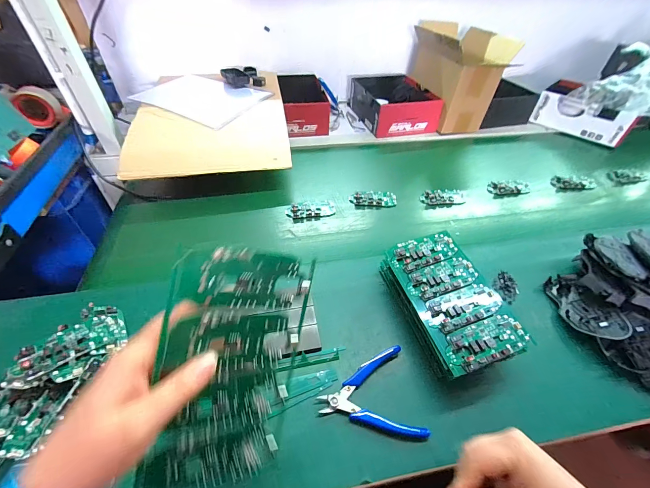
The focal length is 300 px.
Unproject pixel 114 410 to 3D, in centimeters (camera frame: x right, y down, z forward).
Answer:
(-12.8, 10.1, 18.1)

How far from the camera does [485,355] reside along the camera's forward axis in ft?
1.134

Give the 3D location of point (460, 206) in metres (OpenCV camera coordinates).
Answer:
(0.292, -0.082, 0.642)

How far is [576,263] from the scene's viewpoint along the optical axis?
1.606 ft

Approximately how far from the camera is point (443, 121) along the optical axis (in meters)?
0.817

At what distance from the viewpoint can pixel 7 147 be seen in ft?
1.806

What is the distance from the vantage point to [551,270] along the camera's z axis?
50.2 cm

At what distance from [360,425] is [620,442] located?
3.696 feet

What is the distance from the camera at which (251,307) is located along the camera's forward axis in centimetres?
23.1

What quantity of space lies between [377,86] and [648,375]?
32.38 inches

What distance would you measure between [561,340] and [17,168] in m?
0.940

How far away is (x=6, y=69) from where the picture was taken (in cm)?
67.4

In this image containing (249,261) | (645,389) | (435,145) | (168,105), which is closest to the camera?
(249,261)

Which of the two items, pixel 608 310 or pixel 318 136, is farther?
pixel 318 136

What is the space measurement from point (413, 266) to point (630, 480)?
1181mm

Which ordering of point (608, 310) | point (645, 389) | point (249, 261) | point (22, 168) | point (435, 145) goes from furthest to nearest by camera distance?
point (435, 145), point (22, 168), point (608, 310), point (645, 389), point (249, 261)

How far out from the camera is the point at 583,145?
2.772ft

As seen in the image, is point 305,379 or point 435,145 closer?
point 305,379

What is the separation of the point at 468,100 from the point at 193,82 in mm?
754

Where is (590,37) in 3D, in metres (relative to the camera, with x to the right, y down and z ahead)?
(0.905, -0.703, 1.014)

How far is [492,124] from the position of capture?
1.039 metres

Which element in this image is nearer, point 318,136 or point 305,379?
point 305,379

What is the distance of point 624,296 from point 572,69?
1069 mm
